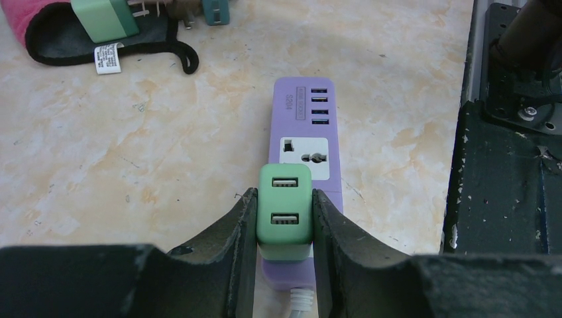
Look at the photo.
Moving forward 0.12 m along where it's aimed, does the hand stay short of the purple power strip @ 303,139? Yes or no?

No

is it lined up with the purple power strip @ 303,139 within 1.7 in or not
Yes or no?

Yes

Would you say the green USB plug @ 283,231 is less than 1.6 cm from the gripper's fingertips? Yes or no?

No

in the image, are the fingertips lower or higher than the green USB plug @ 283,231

Higher

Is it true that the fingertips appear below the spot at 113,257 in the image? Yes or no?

No

